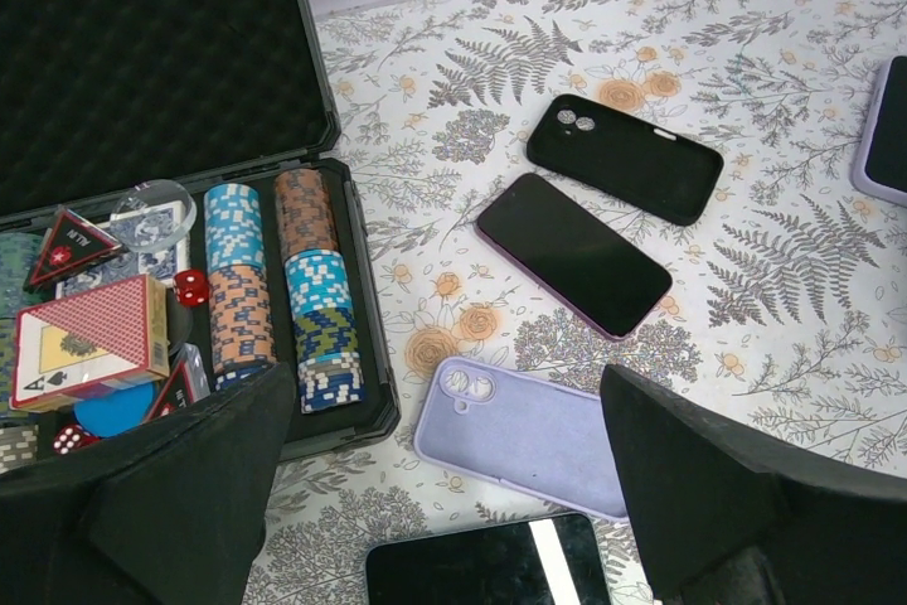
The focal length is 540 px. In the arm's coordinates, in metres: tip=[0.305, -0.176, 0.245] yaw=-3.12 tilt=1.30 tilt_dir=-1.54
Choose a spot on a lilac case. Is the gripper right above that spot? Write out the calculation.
Lilac case: pixel (509, 429)
Going straight down, the gripper lands at: (457, 481)
Gap right in the picture ~ 0.036 m
Gap up in the picture ~ 0.033 m
Picture right, in the arm's axes = (cos(yaw), sin(yaw)) = (cos(-3.12), sin(-3.12)) = (-1.000, -0.022)
Picture up, in the arm's axes = (-sin(yaw), cos(yaw)) = (0.022, -1.000)
Move = gap right * picture right + gap up * picture up = 0.036 * (-1.000, -0.022) + 0.033 * (0.022, -1.000) = (-0.035, -0.034) m
New position = tip + move = (0.305, -0.176) + (-0.035, -0.034) = (0.270, -0.210) m
Length of the move = sqrt((-0.035)**2 + (-0.034)**2) = 0.049 m
Lined up (within 0.02 m)? 0.049 >= 0.02, so no
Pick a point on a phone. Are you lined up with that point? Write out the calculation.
Phone: pixel (606, 280)
Going straight down, the gripper lands at: (457, 481)
Gap right in the picture ~ 0.112 m
Gap up in the picture ~ 0.142 m
Picture right, in the arm's axes = (cos(yaw), sin(yaw)) = (cos(-3.12), sin(-3.12)) = (-1.000, -0.022)
Picture up, in the arm's axes = (-sin(yaw), cos(yaw)) = (0.022, -1.000)
Move = gap right * picture right + gap up * picture up = 0.112 * (-1.000, -0.022) + 0.142 * (0.022, -1.000) = (-0.109, -0.144) m
New position = tip + move = (0.305, -0.176) + (-0.109, -0.144) = (0.196, -0.320) m
Length of the move = sqrt((-0.109)**2 + (-0.144)**2) = 0.181 m
Lined up (within 0.02 m)? 0.181 >= 0.02, so no
